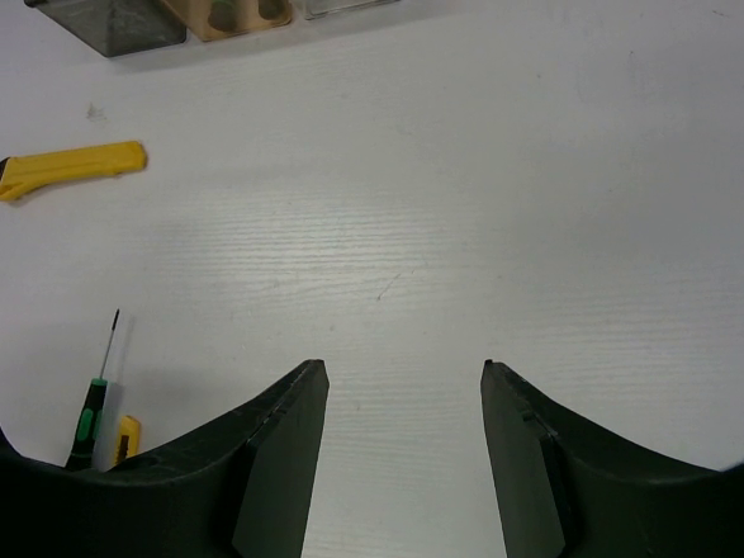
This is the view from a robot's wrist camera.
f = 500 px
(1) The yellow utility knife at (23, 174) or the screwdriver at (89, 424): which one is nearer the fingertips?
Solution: screwdriver
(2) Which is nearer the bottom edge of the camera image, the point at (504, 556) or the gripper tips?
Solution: the point at (504, 556)
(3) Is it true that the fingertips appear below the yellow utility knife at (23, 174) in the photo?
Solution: yes
